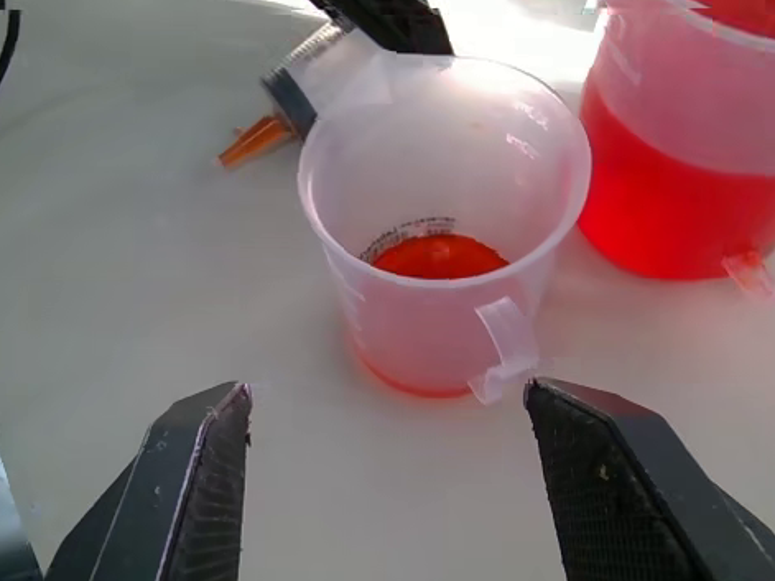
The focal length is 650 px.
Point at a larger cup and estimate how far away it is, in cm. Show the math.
Location: (463, 147)
Edges: (383, 379), (477, 60)
Span in the image = √((477 − 383)² + (379 − 60)²) = 333 px
True span ≈ 10.5 cm
Depth = focal length × true span ÷ span in the image = 650 × 10.5 ÷ 333 = 20.5 cm
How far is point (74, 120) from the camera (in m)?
0.302
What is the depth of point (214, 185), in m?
0.278
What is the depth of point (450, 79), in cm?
19.5
